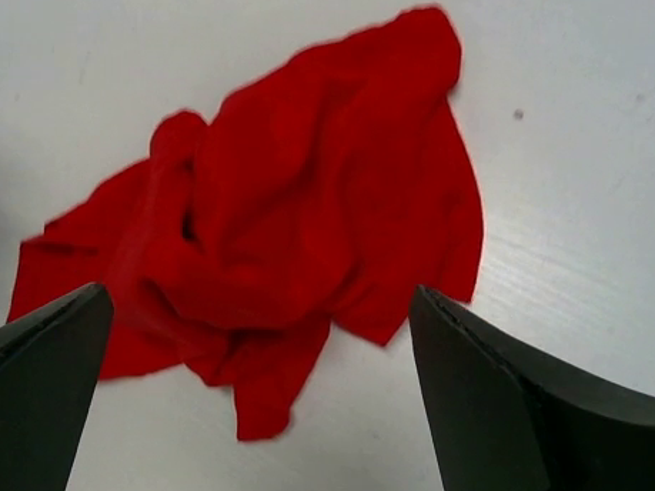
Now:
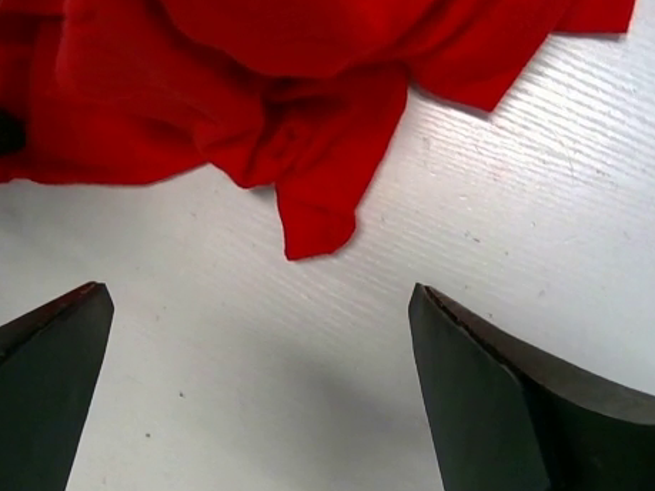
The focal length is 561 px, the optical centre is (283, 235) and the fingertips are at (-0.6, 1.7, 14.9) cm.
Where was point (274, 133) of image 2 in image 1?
[234, 353]
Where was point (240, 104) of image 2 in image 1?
[212, 340]
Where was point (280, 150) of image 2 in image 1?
[238, 363]
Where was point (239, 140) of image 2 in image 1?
[210, 357]
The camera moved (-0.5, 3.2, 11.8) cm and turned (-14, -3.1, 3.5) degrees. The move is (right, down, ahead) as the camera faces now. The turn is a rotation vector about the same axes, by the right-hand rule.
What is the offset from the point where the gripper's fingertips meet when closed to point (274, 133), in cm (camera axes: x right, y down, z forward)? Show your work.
In image 1: (234, 353)
Lens distortion: small
With the camera's turn undone = (234, 353) rotated by (14, 3.1, -3.5) degrees = (268, 216)
Shift in y = 216 - 133 = 83 px
Pixels from centre = 216 - 235 = -19 px
Depth = (focal length · move down - pixels from centre · move ahead) / shift = (561 · 3.2 - (-19) · 11.8) / 83 = (1795.2 - (-224.2)) / 83 = 2019.4 / 83 = 24.3 cm
Right of the camera = (x - centre x) · depth / focal length = (274 - 283) · 24.3 / 561 = -0.4 cm
Down from the camera = (y - centre y) · depth / focal length = (133 - 235) · 24.3 / 561 = -4.4 cm
Offset = (right, down, depth) - fingertips = (-0.4, -4.4, 24.3) - (-0.6, 1.7, 14.9) = (0.2, -6.1, 9.4) cm
Would the fingertips close on that exact spot? no
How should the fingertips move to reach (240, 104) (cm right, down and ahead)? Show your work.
In image 1: (212, 340)
Lens distortion: small
With the camera's turn undone = (212, 340) rotated by (14, 3.1, -3.5) degrees = (246, 205)
Shift in y = 205 - 104 = 101 px
Pixels from centre = 205 - 235 = -30 px
Depth = (focal length · move down - pixels from centre · move ahead) / shift = (561 · 3.2 - (-30) · 11.8) / 101 = (1795.2 - (-354)) / 101 = 2149.2 / 101 = 21.3 cm
Right of the camera = (x - centre x) · depth / focal length = (240 - 283) · 21.3 / 561 = -1.6 cm
Down from the camera = (y - centre y) · depth / focal length = (104 - 235) · 21.3 / 561 = -5.0 cm
Offset = (right, down, depth) - fingertips = (-1.6, -5.0, 21.3) - (-0.6, 1.7, 14.9) = (-1.0, -6.7, 6.4) cm
Would the fingertips close on that exact spot? no
